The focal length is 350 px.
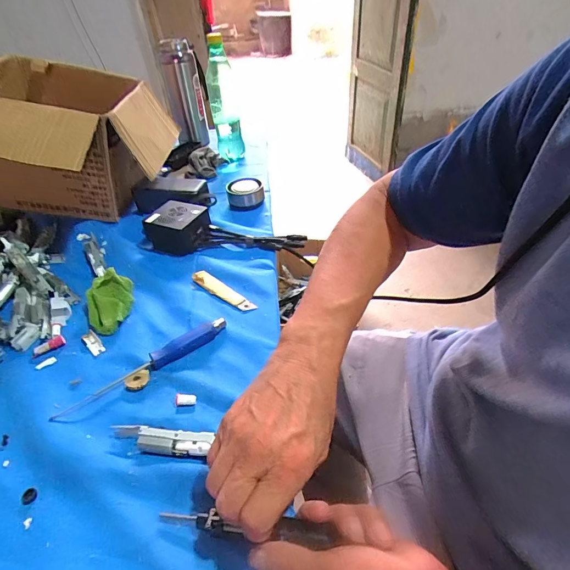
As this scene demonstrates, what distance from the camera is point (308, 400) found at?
0.848ft

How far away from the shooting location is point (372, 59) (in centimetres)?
169.3

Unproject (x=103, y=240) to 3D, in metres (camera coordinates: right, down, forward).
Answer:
(-0.293, -0.071, 0.569)

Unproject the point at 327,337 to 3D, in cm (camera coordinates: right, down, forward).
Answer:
(3.4, 4.3, 28.8)

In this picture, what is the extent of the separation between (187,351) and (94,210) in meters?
0.36

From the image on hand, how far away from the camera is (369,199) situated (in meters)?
0.38

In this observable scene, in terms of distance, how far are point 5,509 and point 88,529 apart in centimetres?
7.6

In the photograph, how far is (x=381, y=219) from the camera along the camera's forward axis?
0.36 m

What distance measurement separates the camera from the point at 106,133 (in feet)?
1.72

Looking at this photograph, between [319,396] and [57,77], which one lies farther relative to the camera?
[57,77]

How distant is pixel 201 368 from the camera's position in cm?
38.4

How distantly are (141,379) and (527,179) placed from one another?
1.236 ft

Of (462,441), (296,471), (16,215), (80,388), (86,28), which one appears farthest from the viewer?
(86,28)

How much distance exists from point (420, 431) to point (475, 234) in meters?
0.22

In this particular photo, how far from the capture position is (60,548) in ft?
0.87

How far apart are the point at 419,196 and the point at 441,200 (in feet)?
0.07

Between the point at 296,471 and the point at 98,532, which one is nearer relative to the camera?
the point at 296,471

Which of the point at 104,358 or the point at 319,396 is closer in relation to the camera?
the point at 319,396

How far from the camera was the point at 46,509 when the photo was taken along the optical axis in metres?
0.28

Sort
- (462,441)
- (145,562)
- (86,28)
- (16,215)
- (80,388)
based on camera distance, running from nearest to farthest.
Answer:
(145,562)
(462,441)
(80,388)
(16,215)
(86,28)

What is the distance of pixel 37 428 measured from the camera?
0.34m

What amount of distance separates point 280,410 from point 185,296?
0.848 feet

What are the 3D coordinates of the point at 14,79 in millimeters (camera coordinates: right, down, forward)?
(-473, -359, 615)
